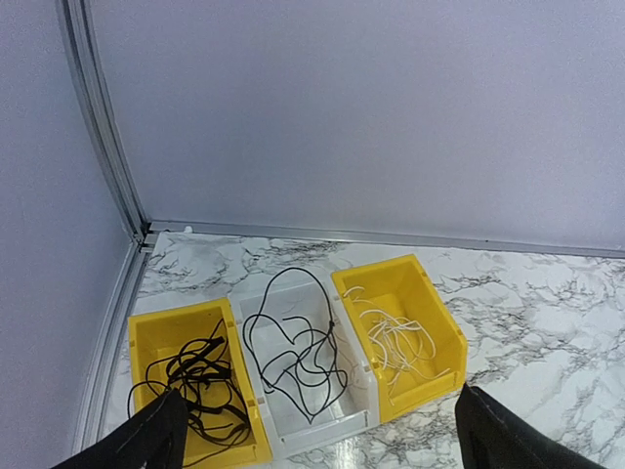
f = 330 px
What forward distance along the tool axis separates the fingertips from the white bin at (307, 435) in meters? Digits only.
0.125
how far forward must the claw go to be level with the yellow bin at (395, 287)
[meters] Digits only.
0.328
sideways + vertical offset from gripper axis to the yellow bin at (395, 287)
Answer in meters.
0.108 to the right; 0.164 down
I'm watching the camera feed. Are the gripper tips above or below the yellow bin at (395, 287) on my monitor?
below
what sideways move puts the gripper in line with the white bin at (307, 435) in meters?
0.013 to the left
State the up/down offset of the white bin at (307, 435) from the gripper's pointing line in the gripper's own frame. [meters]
0.216 down
